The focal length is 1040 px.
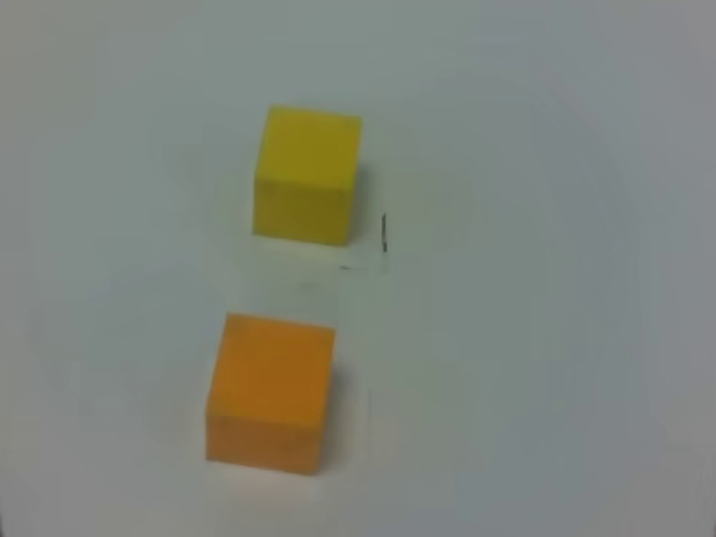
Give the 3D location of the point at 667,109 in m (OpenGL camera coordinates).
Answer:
(0.154, 0.079, -0.523)

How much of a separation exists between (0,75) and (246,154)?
12.7 cm

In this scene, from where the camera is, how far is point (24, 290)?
0.424m

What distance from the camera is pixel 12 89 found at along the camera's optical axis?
489 mm

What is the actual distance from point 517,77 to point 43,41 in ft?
0.782

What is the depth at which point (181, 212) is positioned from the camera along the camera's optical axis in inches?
17.97

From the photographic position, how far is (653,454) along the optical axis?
0.414m

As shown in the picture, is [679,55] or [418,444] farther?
[679,55]

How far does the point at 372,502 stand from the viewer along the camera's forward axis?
0.389 m

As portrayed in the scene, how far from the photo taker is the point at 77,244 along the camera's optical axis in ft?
1.445

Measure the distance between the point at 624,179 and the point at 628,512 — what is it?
0.165 m

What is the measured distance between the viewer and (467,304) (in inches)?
17.48

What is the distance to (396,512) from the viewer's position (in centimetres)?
38.7

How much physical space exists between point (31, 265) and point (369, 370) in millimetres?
148

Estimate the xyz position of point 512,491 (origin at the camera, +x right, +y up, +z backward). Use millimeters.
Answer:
(58, -84, -397)

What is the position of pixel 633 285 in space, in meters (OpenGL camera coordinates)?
(0.119, -0.007, -0.459)

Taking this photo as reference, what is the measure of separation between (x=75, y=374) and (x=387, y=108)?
201mm

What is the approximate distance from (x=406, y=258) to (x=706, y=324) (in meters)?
0.129

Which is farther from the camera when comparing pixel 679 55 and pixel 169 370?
pixel 679 55

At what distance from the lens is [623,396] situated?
42.7cm

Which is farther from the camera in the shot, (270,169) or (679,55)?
(679,55)
